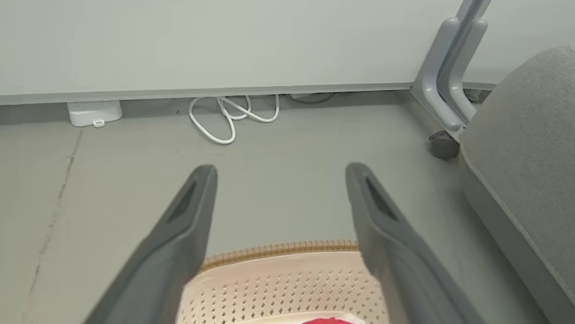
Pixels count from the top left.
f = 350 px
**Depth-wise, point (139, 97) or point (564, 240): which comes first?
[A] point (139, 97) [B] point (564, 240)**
B

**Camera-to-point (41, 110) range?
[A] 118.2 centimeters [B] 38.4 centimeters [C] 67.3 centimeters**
C

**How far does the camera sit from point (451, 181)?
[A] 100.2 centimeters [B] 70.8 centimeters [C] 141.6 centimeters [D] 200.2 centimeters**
B

